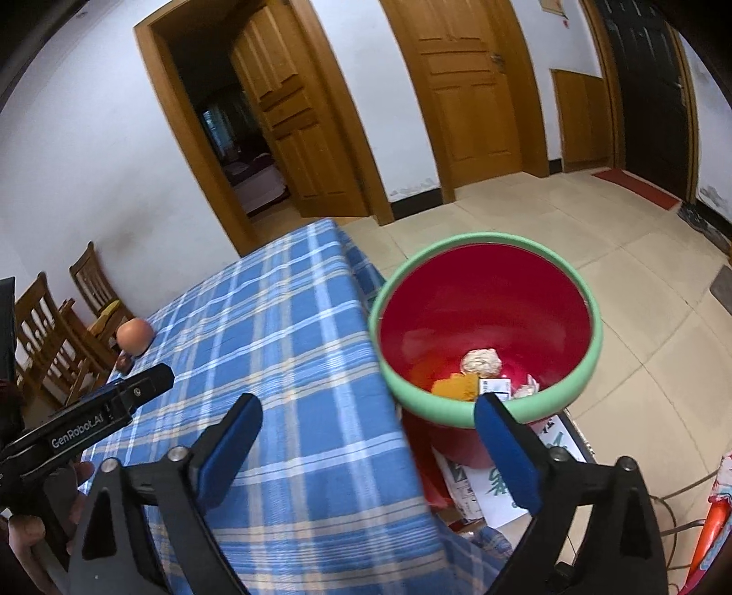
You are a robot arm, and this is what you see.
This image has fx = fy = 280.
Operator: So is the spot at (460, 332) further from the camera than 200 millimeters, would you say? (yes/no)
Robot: yes
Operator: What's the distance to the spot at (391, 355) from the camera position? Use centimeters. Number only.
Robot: 32.5
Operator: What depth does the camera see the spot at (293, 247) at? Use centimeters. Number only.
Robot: 44.4
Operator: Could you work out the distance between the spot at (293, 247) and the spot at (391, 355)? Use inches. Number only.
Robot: 9.9
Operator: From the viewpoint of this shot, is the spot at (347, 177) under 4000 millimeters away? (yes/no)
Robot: yes
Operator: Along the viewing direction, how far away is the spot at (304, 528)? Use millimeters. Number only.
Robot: 141
